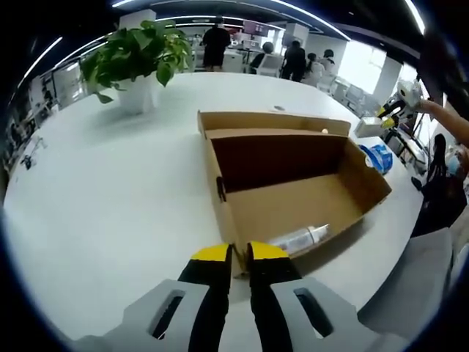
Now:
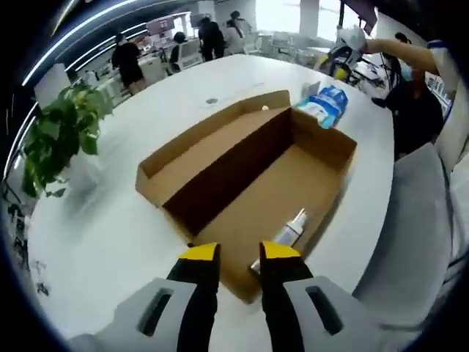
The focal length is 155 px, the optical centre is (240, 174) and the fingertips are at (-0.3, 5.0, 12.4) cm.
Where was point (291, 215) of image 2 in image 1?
[314, 223]
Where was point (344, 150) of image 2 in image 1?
[377, 191]
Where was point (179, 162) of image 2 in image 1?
[233, 130]
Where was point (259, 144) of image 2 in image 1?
[308, 154]
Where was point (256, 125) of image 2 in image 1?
[313, 133]
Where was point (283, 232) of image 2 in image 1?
[302, 234]
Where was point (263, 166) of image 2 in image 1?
[303, 175]
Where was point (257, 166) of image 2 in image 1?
[298, 172]
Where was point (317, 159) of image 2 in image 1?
[350, 195]
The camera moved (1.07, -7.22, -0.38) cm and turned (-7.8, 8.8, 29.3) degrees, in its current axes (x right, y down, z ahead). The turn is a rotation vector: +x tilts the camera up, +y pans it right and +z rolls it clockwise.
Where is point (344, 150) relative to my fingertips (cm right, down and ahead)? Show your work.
Same point in image 1: (377, 191)
Lens distortion: too large to triangulate
Depth ≈ 24.4 cm
Right of the camera ≈ 19.7 cm
Down from the camera ≈ -4.6 cm
From the fingertips = (right, down, depth) - fingertips = (19.7, -4.6, 24.4) - (-0.3, 5.0, 12.4) = (20.0, -9.6, 12.0) cm
Is that point where the fingertips would close? no
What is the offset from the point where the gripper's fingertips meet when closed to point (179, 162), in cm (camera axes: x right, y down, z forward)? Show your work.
Same point in image 1: (233, 130)
Lens distortion: small
With the camera's turn undone = (233, 130) rotated by (7.8, -8.8, -29.3) degrees = (181, 122)
Parallax in y = 122 - 162 = -40 px
Pixels from centre = 122 - 174 = -52 px
Depth = (focal length * move down - pixels from centre * move ahead) / parallax = (155 * (-7.22) - (-52) * (-0.38)) / (-40) = (-1119.1 - 19.76) / (-40) = -1138.86 / (-40) = 28.5 cm
Right of the camera ≈ -11.9 cm
Down from the camera ≈ -2.4 cm
From the fingertips = (right, down, depth) - fingertips = (-11.9, -2.4, 28.5) - (-0.3, 5.0, 12.4) = (-11.6, -7.4, 16.1) cm
Is that point where the fingertips would close? no
